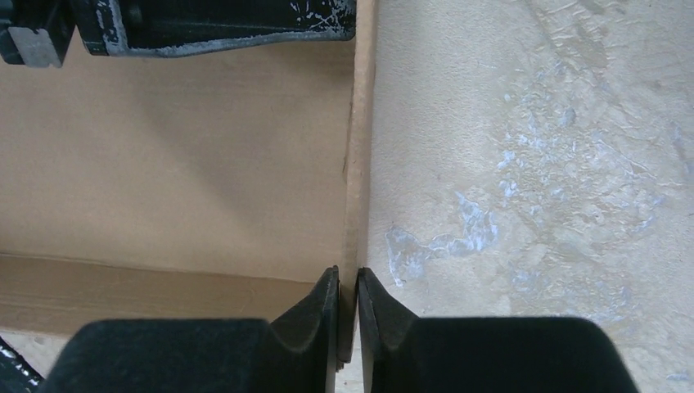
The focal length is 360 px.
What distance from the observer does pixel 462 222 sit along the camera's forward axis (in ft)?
0.580

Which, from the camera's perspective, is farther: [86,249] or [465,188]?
[86,249]

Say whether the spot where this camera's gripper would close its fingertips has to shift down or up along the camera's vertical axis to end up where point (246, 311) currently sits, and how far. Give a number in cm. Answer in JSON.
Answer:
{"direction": "down", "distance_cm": 3.0}

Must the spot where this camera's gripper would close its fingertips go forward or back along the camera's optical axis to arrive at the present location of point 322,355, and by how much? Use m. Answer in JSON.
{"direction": "back", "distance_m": 0.078}

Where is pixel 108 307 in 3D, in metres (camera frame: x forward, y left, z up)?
(0.185, 0.129, -0.056)

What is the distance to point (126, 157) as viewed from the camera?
0.186 meters

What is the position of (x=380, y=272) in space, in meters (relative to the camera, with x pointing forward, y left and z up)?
(0.188, -0.014, -0.037)

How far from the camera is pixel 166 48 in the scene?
10.3 cm

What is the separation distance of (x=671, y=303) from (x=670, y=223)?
0.042 metres

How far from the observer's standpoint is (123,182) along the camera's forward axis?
0.190 m

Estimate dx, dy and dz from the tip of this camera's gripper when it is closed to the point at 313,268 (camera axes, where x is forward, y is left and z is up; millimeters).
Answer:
(42, 19, -9)

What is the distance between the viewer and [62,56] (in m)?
0.087

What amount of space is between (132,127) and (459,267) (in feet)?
0.597

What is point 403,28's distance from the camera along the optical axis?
6.26 inches

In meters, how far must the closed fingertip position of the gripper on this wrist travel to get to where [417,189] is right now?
0.054

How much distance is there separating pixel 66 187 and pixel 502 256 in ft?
0.782

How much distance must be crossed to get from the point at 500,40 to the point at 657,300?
5.85 inches

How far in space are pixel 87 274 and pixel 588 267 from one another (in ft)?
0.892

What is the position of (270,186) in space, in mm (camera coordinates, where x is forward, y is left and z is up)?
(181, 42, 8)

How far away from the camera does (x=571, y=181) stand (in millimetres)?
166

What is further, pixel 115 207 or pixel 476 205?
pixel 115 207

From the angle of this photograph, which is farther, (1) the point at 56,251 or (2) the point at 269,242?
(1) the point at 56,251

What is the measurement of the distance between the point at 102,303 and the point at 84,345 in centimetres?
19.3

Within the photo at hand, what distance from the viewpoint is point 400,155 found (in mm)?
173

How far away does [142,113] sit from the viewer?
0.177 meters
